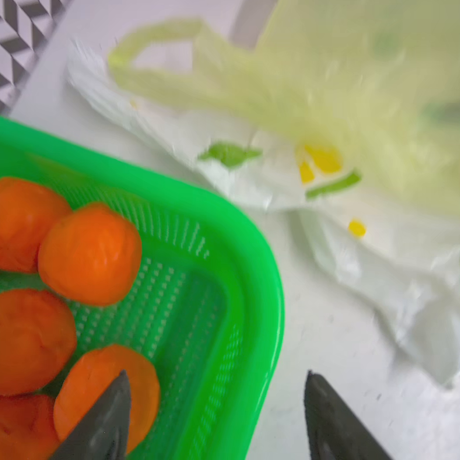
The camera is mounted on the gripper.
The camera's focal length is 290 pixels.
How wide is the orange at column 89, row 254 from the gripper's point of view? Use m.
0.067
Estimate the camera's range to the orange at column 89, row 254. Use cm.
19.5
